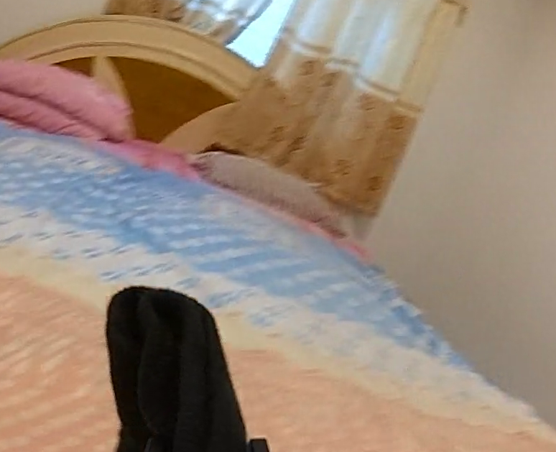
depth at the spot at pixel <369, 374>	0.60 m
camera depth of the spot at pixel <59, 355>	0.33 m
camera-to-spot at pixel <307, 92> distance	1.89 m
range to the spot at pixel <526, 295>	1.64 m
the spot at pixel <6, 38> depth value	1.52 m
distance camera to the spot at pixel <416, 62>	2.02 m
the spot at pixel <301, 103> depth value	1.90 m
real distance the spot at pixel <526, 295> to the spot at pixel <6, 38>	2.42 m
